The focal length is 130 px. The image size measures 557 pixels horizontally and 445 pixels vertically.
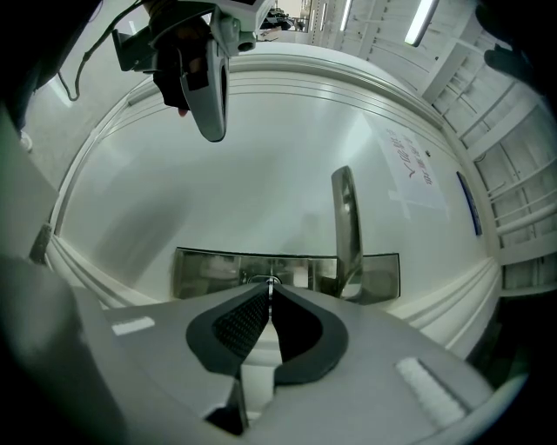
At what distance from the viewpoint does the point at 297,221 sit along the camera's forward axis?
0.180 metres

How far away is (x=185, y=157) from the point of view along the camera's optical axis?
0.694 feet

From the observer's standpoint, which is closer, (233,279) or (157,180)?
(233,279)

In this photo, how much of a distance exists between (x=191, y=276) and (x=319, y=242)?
179mm

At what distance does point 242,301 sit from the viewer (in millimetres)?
68

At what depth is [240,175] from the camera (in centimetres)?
20.0

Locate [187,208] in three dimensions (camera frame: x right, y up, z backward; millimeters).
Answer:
(-139, 16, -180)

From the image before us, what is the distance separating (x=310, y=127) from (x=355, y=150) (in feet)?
0.353

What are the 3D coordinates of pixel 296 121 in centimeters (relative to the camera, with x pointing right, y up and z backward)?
(4.2, 21.5, -24.9)

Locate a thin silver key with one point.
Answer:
(271, 283)

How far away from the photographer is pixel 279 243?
169 millimetres

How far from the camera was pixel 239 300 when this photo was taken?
69 mm

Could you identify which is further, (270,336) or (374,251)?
(374,251)

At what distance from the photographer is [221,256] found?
0.158 m

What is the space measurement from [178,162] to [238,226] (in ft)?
0.603

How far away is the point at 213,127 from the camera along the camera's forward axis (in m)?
0.112

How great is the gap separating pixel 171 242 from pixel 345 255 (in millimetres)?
225
